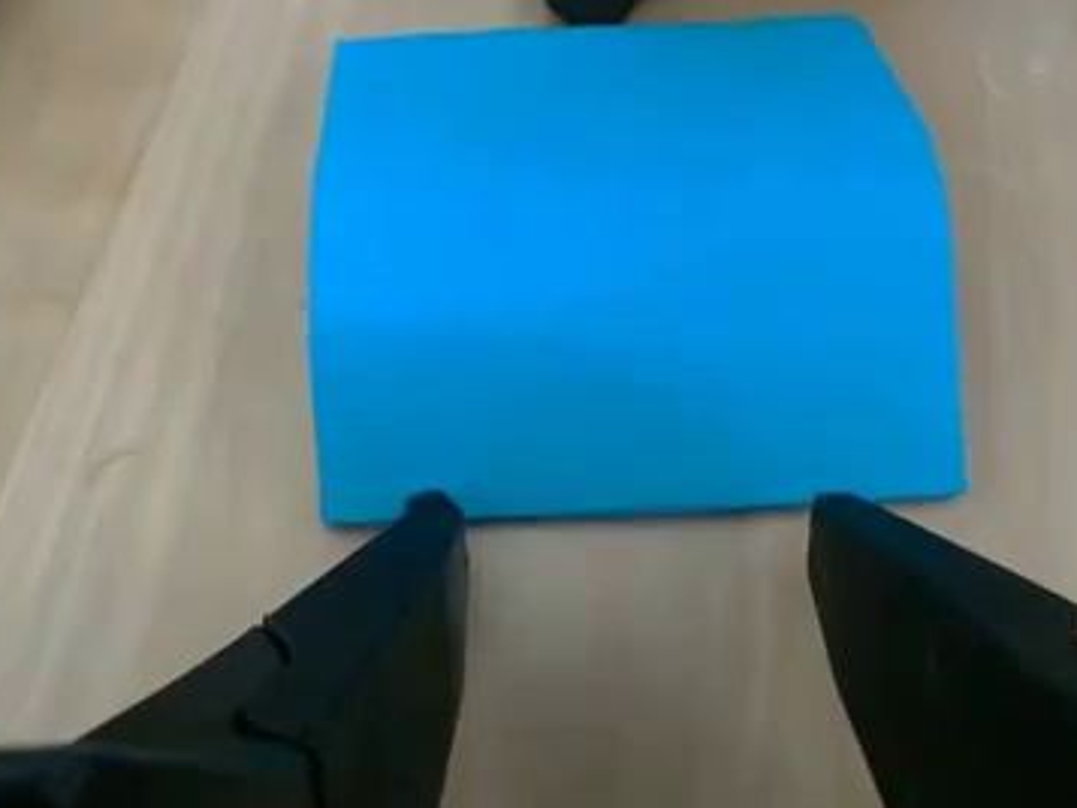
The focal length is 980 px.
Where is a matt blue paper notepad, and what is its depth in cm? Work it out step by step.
Location: (635, 333)
Opposite edges: (311, 284), (950, 255)
Apparent size = √((950 - 311)² + (284 - 255)²) = 640 px
Actual size ≈ 7.4 cm
Distance = focal length × actual size / apparent size = 980 × 7.4 / 640 = 11.3 cm
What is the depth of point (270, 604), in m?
0.112
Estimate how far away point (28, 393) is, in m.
0.121
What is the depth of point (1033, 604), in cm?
7.5
